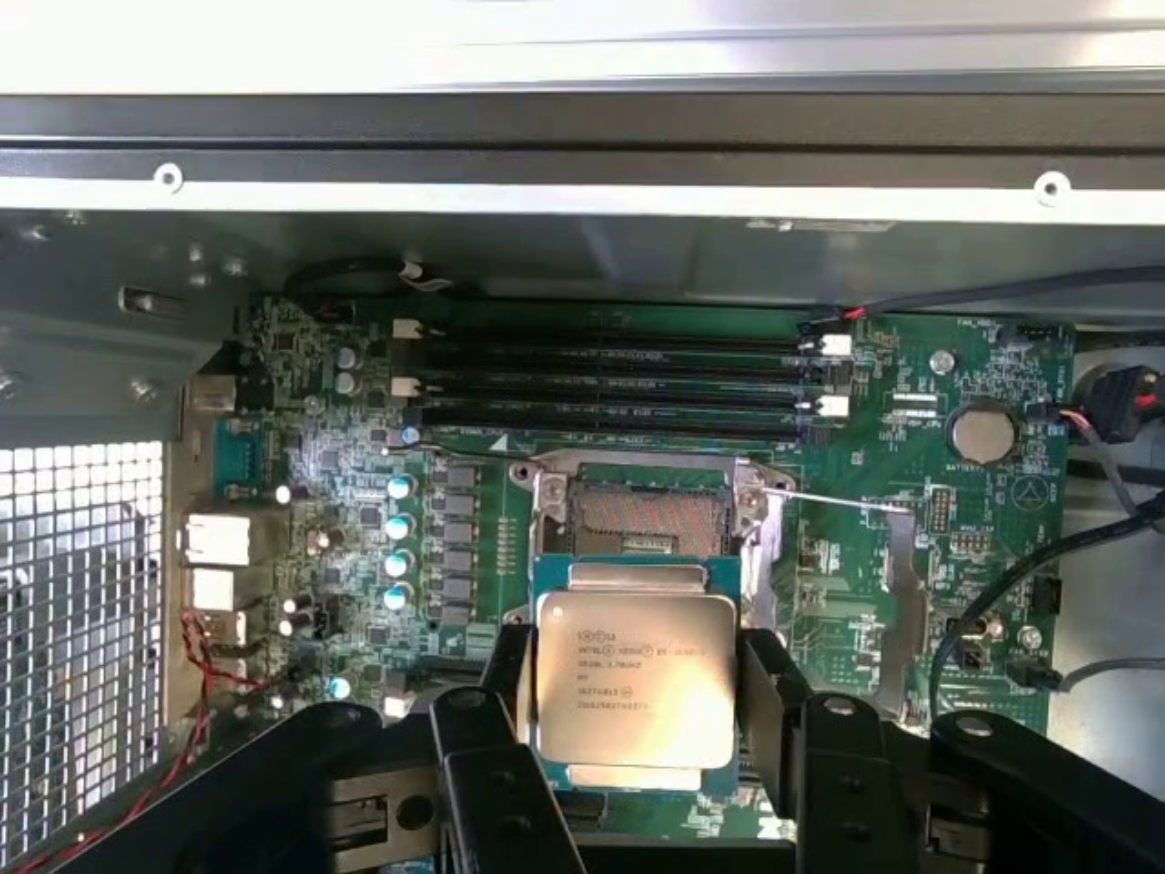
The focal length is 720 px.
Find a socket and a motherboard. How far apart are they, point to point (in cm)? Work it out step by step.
Socket: pixel (636, 514), depth ≈ 25.7 cm
Motherboard: pixel (911, 463), depth ≈ 25.4 cm
Offset in the image plane ≈ 9.9 cm
Depth offset = 25.7 - 25.4 = 0.3 cm
Total distance = √(offset in the image plane² + depth offset²) = √(9.9² + 0.3²) = 9.9 cm
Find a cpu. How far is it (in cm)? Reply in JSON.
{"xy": [632, 670], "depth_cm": 14.2}
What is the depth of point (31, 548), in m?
0.186
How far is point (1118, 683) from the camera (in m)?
0.261
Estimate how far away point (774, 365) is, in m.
0.255
